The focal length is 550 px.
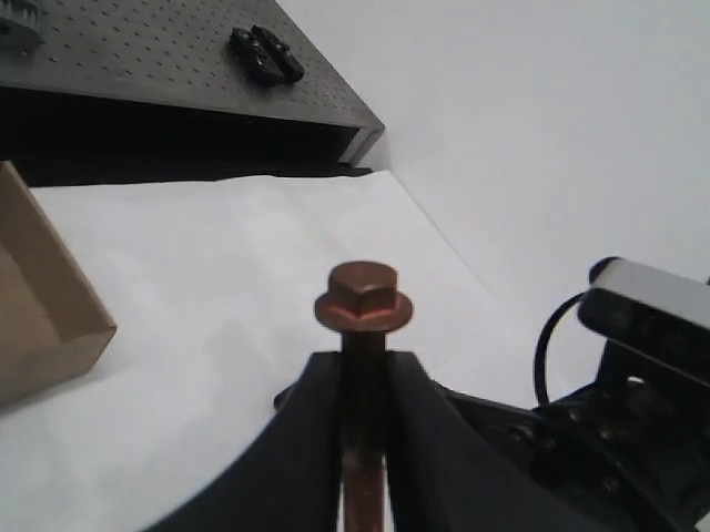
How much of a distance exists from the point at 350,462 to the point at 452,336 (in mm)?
593

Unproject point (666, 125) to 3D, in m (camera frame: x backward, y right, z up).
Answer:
(-0.664, 0.373, 0.140)

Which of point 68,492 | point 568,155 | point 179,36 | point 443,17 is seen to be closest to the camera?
point 68,492

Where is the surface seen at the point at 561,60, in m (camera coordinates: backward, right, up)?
(-0.726, 0.271, 0.240)

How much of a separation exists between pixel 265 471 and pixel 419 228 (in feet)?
2.575

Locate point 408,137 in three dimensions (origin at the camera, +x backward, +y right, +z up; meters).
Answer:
(-0.882, 0.085, 0.168)

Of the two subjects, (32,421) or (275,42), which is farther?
(275,42)

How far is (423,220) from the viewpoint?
87.5 cm

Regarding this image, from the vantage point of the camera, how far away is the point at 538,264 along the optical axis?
2.558 ft

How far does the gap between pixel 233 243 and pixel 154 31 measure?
272 mm

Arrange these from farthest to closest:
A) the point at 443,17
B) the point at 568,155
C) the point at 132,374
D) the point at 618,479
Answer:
1. the point at 443,17
2. the point at 568,155
3. the point at 132,374
4. the point at 618,479

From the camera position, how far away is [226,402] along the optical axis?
422 mm

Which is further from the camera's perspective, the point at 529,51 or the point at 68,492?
the point at 529,51

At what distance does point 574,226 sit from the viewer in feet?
2.441

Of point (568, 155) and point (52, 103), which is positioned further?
point (568, 155)

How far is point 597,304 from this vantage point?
220mm

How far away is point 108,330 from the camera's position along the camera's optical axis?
34.3 cm

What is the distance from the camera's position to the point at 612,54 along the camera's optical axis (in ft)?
2.260

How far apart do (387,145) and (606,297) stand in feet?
2.349

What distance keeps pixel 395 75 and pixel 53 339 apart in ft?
2.180

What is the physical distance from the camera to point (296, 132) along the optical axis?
2.426ft

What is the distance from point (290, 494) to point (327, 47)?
957 millimetres

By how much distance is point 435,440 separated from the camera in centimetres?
8.0
